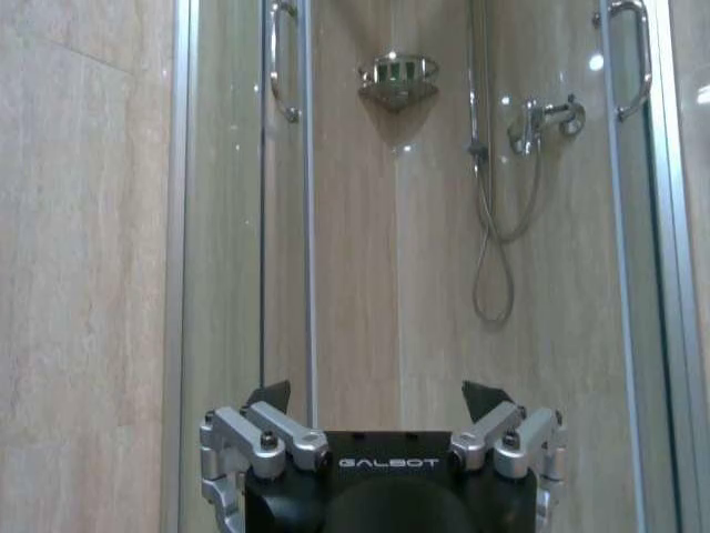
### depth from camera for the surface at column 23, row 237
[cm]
70.4 centimeters

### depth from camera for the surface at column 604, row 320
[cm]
96.4 centimeters

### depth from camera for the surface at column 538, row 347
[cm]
108.0 centimeters

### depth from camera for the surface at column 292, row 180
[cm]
60.0 centimeters

